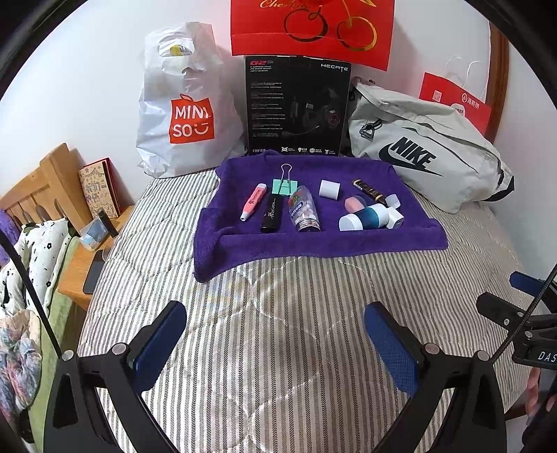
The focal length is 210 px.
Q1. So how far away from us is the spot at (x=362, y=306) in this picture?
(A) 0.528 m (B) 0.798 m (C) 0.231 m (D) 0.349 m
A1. (C)

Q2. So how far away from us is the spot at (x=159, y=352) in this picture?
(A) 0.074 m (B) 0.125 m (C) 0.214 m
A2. (A)

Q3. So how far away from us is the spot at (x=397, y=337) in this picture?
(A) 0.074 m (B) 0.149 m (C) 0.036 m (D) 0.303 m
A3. (A)

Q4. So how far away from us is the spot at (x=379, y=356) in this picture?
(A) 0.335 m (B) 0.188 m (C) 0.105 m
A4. (B)

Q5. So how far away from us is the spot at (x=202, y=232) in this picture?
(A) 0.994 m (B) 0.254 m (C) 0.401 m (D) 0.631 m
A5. (B)

